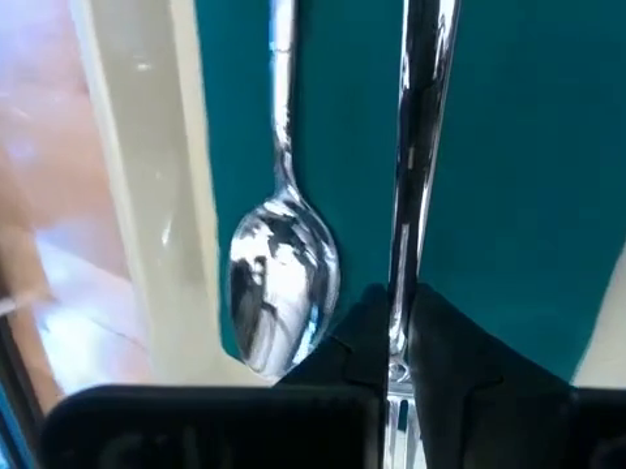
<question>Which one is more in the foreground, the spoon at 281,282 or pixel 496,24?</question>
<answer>Pixel 496,24.</answer>
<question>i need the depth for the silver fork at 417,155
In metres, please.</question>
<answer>Around 0.093 meters.</answer>
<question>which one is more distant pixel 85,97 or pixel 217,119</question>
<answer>Pixel 85,97.</answer>
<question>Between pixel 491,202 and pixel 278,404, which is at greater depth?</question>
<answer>Pixel 491,202.</answer>
